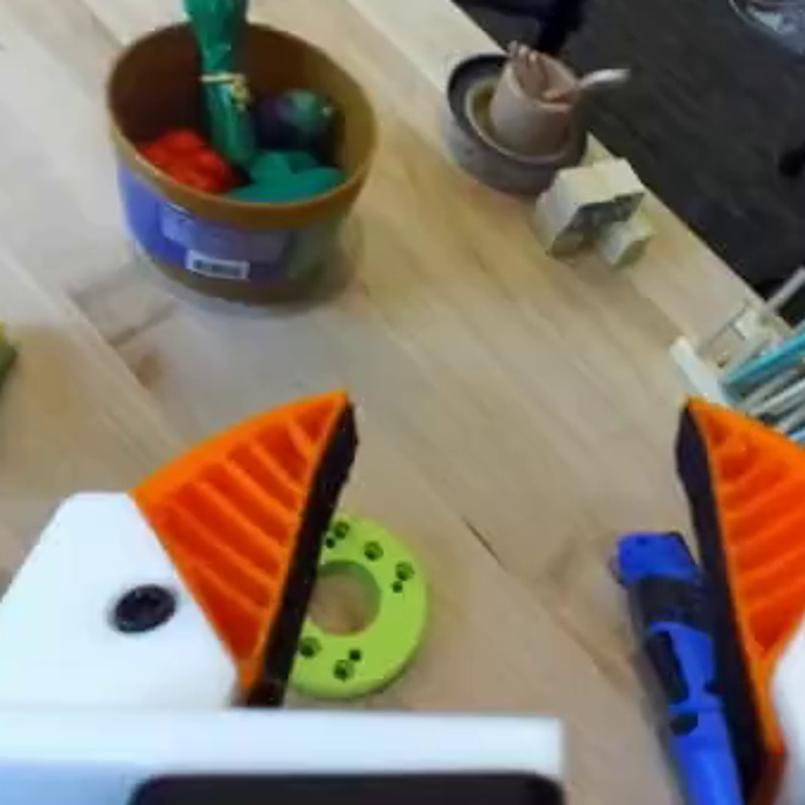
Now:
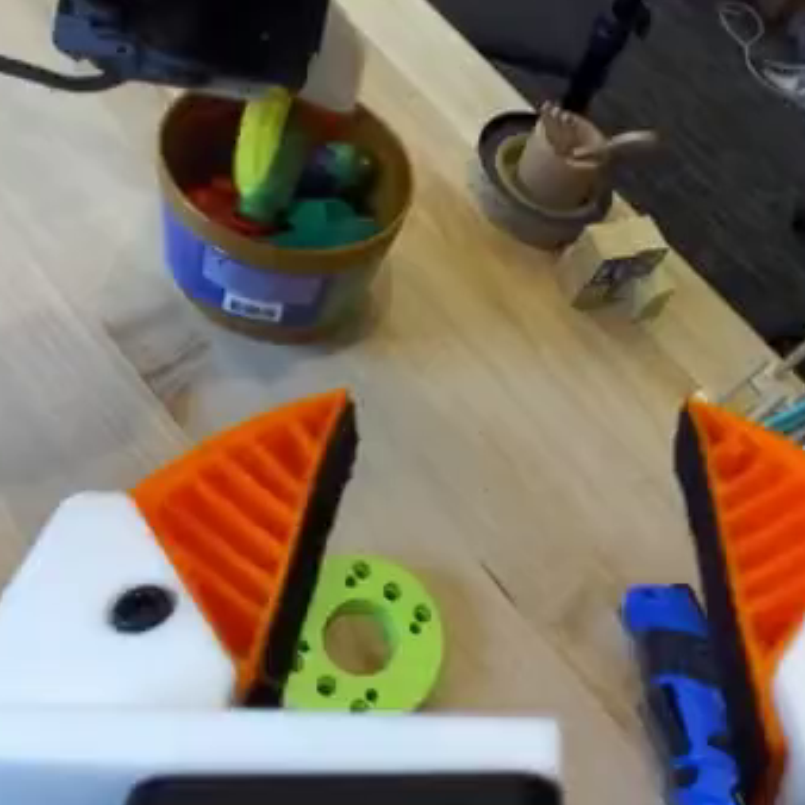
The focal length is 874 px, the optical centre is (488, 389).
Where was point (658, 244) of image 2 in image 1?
[635, 187]
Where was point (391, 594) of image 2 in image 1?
[373, 553]
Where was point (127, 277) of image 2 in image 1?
[88, 238]
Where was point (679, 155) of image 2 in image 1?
[659, 97]
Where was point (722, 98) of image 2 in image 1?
[706, 39]
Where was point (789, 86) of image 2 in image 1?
[773, 23]
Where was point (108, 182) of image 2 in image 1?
[64, 141]
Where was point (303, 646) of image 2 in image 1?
hidden
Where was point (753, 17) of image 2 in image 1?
out of view
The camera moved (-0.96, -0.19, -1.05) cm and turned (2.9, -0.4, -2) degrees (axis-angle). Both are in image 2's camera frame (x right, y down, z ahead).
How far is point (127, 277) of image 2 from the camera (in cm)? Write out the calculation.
Same point in image 1: (88, 238)
Lens distortion: small
Corrected for the turn = (88, 238) rotated by (-2.9, 0.4, 2) degrees = (103, 270)
Parallax in x = 103 - 127 = -24 px
Pixels from centre = 103 - 488 = -385 px
Depth = (focal length * move right - pixels from centre * move ahead) / parallax = (874 * (-0.96) - (-385) * (-1.05)) / (-24) = (-839.04 - 404.25) / (-24) = -1243.29 / (-24) = 51.8 cm
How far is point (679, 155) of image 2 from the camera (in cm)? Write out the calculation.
Same point in image 1: (659, 97)
Lens distortion: small
Corrected for the turn = (659, 97) rotated by (-2.9, 0.4, 2) degrees = (672, 151)
Parallax in x = 672 - 679 = -7 px, too small to triangulate
Depth ~ 246.6 cm
